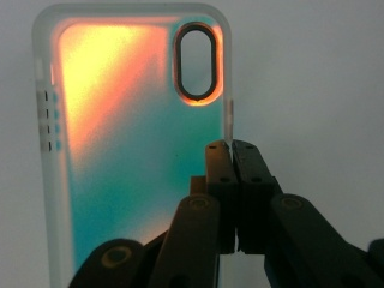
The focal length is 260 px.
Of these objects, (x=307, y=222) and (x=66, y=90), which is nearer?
(x=307, y=222)

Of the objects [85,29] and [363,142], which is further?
[363,142]

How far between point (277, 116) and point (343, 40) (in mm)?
60

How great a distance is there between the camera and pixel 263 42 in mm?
146

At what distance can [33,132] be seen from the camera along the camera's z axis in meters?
0.14

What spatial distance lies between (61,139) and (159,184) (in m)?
0.05

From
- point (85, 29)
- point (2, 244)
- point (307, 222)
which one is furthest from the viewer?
point (2, 244)

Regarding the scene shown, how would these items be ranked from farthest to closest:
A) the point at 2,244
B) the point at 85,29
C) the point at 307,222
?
the point at 2,244
the point at 85,29
the point at 307,222

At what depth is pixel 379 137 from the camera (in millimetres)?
141

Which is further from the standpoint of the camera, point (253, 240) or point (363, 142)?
point (363, 142)

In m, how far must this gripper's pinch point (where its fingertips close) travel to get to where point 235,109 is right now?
0.04

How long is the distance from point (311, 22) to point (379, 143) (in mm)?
80

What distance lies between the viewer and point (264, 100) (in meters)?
0.14

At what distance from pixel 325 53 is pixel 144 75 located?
104 mm

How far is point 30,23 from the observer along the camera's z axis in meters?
0.15

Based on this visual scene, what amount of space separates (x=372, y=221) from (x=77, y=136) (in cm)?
16.1

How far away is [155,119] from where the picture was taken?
0.412ft

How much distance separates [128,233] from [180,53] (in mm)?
90

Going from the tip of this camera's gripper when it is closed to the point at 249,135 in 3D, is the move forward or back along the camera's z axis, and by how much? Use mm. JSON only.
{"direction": "forward", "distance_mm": 30}

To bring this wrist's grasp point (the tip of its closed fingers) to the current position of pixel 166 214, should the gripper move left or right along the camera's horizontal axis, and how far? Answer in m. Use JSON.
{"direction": "left", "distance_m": 0.029}

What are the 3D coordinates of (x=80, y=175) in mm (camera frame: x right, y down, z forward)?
(-52, 15, 127)

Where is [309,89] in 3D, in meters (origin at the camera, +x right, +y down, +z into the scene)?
(0.066, -0.031, 0.144)

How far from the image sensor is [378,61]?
5.67 inches

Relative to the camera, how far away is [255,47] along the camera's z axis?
0.15 m

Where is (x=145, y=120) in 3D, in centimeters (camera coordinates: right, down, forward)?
(-2.2, -1.1, 12.5)

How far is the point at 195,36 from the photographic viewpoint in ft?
0.43

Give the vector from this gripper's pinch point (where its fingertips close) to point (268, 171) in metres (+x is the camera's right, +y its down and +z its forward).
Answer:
(0.007, 0.001, -0.033)
